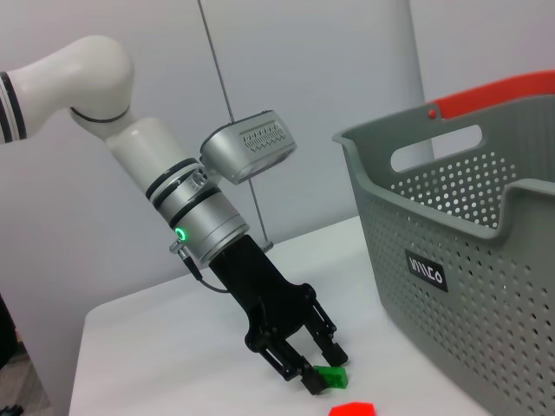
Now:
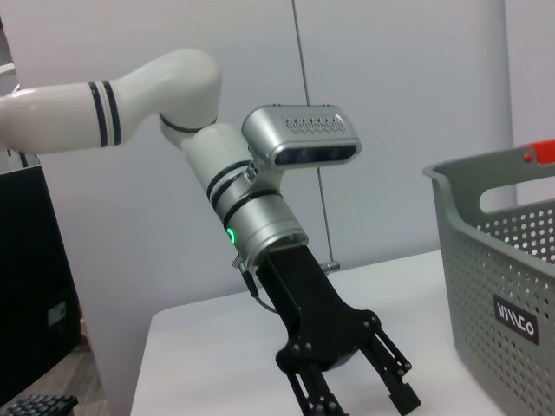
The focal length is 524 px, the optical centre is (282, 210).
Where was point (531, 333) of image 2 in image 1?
[440, 281]
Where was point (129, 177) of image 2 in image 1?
[42, 174]
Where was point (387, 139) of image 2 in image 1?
[304, 109]
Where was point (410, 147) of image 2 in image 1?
[328, 115]
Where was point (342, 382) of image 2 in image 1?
hidden
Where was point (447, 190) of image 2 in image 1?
[354, 155]
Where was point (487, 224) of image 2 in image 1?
[400, 183]
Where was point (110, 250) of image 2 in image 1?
[32, 252]
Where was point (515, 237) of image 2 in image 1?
[428, 192]
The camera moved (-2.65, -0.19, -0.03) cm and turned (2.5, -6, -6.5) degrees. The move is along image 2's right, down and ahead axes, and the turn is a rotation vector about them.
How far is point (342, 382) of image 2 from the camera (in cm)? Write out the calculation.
Match in image 1: hidden, so can't triangulate
Depth by eye ≈ 54.4 cm
